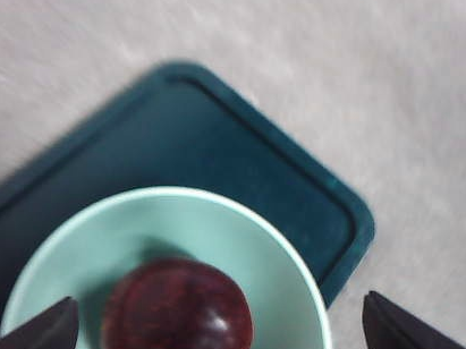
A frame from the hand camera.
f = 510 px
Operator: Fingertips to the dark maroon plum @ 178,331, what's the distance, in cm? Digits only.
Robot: 7.5
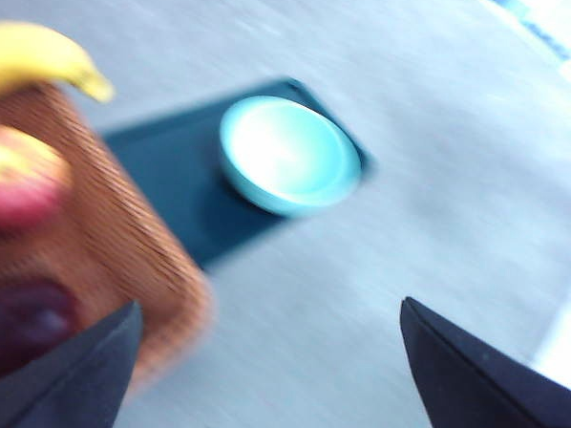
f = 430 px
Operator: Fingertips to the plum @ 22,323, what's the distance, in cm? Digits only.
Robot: 18.2
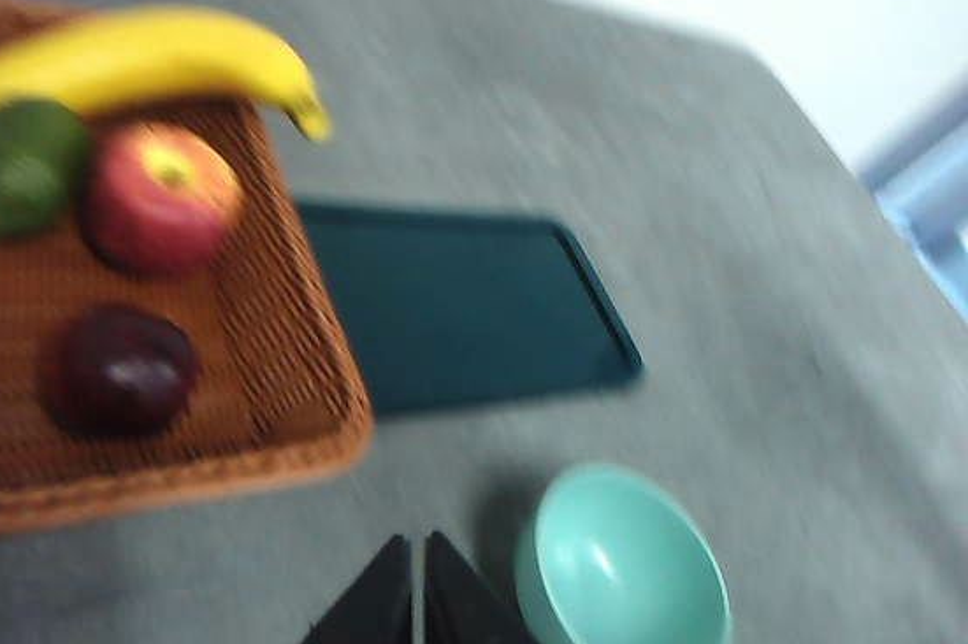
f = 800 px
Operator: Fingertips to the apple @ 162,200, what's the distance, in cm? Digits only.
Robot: 29.5
